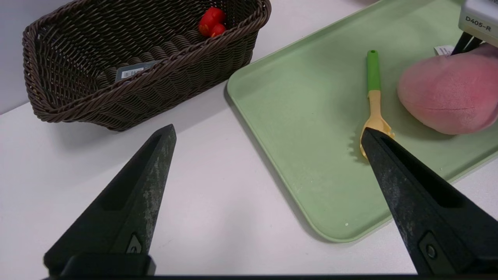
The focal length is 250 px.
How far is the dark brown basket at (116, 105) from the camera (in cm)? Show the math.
Actual size ≈ 28.0 cm
Edges: (23, 65), (245, 65)
Size in the image = 245 − 23 = 222 px
Distance from the camera = focal length × actual size / size in the image = 250 × 28.0 / 222 = 31.5 cm
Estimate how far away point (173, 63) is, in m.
0.274
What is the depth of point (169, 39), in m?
0.429
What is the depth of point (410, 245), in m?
0.086
